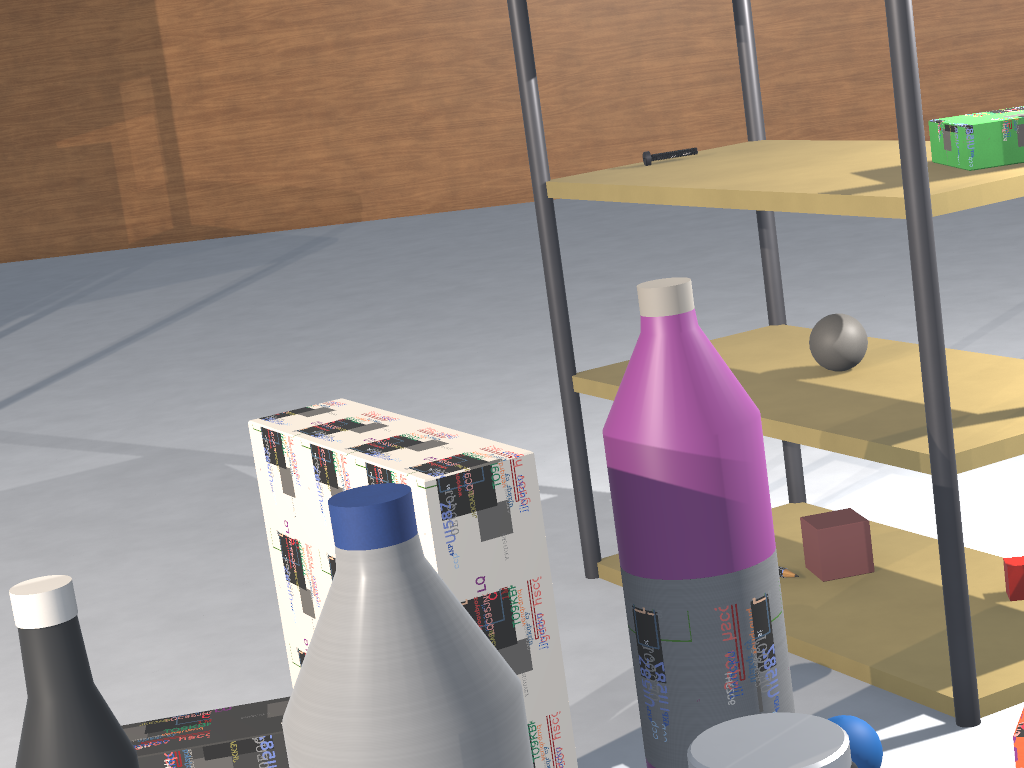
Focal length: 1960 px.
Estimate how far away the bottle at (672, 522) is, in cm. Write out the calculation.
Actual span ≈ 8.6 cm
Edge pixels: (616, 530), (771, 510)
Apparent span = √((771 − 616)² + (530 − 510)²) = 156 px
Depth = focal length × actual span ÷ apparent span = 1960 × 8.6 ÷ 156 = 108.1 cm
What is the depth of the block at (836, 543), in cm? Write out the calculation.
Actual span ≈ 5.3 cm
Edge pixels: (833, 511), (841, 578)
Apparent span = √((841 − 833)² + (578 − 511)²) = 67 px
Depth = focal length × actual span ÷ apparent span = 1960 × 5.3 ÷ 67 = 155.0 cm
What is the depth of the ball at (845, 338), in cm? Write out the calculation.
Actual span ≈ 4.2 cm
Edge pixels: (812, 355), (864, 329)
Apparent span = √((864 − 812)² + (355 − 329)²) = 58 px
Depth = focal length × actual span ÷ apparent span = 1960 × 4.2 ÷ 58 = 141.9 cm
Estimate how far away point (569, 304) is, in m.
2.97
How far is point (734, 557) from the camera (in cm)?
106.0
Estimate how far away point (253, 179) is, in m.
4.56
